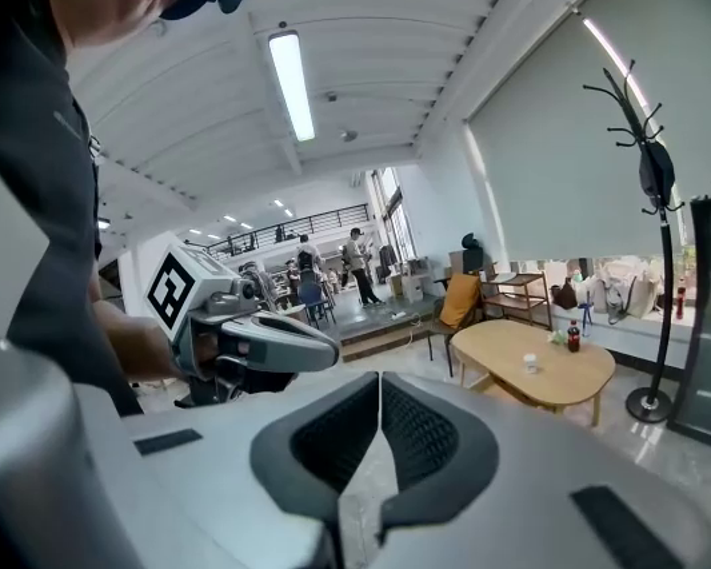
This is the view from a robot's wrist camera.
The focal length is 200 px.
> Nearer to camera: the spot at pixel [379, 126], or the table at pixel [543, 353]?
the table at pixel [543, 353]
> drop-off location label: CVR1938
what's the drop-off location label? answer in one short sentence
the drop-off location label is CVR1938.
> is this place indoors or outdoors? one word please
indoors
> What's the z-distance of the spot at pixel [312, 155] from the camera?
around 2.69 meters
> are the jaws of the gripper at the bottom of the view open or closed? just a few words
closed, or very nearly
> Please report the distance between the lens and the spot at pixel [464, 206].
around 2.21 meters
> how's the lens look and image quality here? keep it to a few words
wide fisheye distortion, slightly soft
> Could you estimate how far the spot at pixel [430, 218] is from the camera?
around 3.23 meters
